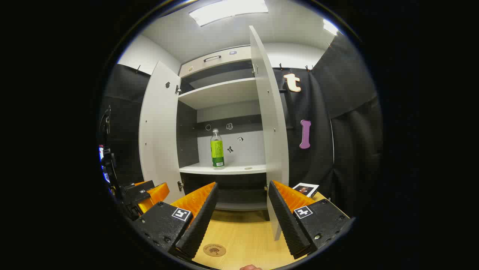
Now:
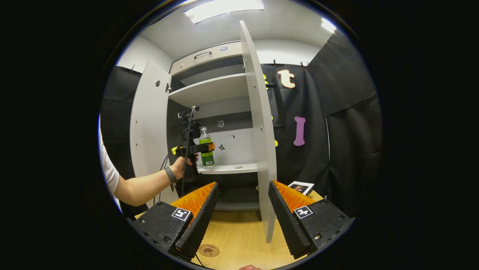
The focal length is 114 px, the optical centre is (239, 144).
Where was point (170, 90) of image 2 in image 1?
[179, 92]
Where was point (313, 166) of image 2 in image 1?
[318, 168]
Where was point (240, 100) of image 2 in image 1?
[249, 104]
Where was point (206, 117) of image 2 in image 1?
[215, 119]
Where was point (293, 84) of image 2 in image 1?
[299, 88]
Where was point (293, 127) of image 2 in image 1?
[299, 130]
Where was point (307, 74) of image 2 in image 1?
[312, 77]
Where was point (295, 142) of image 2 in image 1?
[301, 145]
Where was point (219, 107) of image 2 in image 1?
[228, 110]
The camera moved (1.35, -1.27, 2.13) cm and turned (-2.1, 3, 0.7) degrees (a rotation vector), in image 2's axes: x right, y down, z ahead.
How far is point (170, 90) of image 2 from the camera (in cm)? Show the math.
Match in image 1: (179, 92)
Lens distortion: too large to triangulate
Depth by eye ≈ 48.3 cm
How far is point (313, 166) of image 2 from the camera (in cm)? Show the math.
Match in image 1: (318, 168)
Lens distortion: too large to triangulate
Depth by eye ≈ 89.9 cm
